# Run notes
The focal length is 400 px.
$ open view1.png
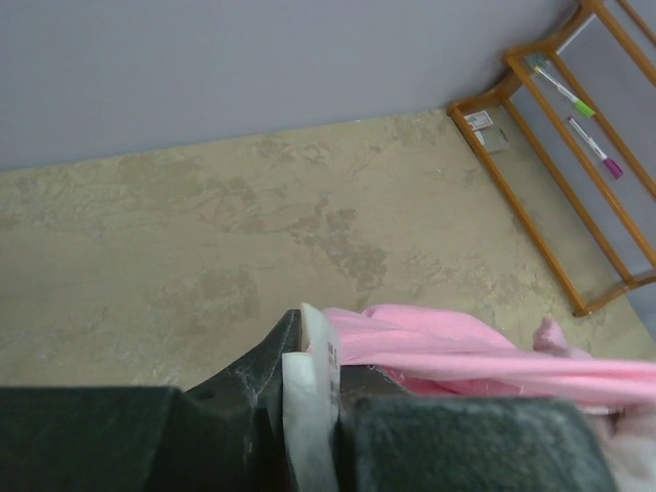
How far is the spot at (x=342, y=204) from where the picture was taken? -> The distance between the lens and the spot at (x=342, y=204) is 68.3 centimetres.
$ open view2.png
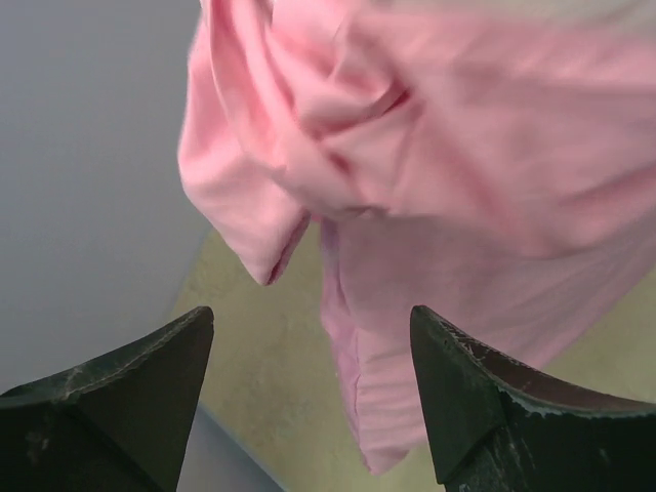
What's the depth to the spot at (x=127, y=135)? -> In this image, the depth of the spot at (x=127, y=135) is roughly 55.1 centimetres.
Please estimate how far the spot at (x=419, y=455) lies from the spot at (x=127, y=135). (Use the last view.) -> Straight-line distance, the spot at (x=419, y=455) to the spot at (x=127, y=135): 57.8 centimetres.
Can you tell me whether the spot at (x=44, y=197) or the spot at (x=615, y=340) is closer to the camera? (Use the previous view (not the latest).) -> From the camera's viewpoint, the closer of the spot at (x=44, y=197) and the spot at (x=615, y=340) is the spot at (x=44, y=197).
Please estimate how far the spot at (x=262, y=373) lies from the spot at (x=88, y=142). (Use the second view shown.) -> The real-world distance between the spot at (x=262, y=373) and the spot at (x=88, y=142) is approximately 41.0 centimetres.
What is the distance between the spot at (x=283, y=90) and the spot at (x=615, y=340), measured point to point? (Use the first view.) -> The vector from the spot at (x=283, y=90) to the spot at (x=615, y=340) has a length of 76.4 centimetres.
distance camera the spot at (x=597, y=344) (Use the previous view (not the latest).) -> The spot at (x=597, y=344) has a depth from the camera of 73.9 centimetres.
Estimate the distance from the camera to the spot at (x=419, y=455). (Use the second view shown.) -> The camera is separated from the spot at (x=419, y=455) by 49.9 centimetres.
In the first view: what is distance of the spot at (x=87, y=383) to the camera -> The camera sees the spot at (x=87, y=383) at a depth of 46.3 centimetres.
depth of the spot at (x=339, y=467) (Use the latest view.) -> The distance between the lens and the spot at (x=339, y=467) is 54.2 centimetres.
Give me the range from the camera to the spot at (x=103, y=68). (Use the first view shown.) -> The spot at (x=103, y=68) lies at roughly 45.2 centimetres from the camera.
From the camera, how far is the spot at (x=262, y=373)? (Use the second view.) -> Seen from the camera, the spot at (x=262, y=373) lies at a depth of 62.7 centimetres.
